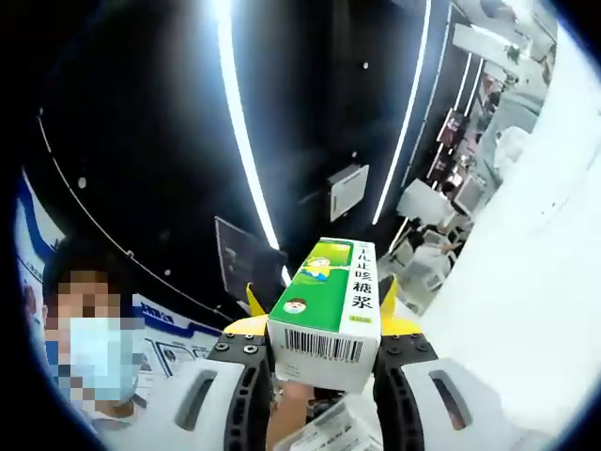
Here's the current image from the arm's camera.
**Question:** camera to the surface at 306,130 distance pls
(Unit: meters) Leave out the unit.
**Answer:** 2.239

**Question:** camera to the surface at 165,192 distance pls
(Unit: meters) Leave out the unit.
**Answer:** 1.524

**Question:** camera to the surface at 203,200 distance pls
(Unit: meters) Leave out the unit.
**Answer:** 1.904

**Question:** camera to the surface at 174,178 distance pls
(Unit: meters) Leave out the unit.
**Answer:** 1.519

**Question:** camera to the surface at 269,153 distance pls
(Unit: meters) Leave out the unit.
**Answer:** 2.135

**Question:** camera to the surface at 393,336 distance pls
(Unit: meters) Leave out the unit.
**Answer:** 0.080

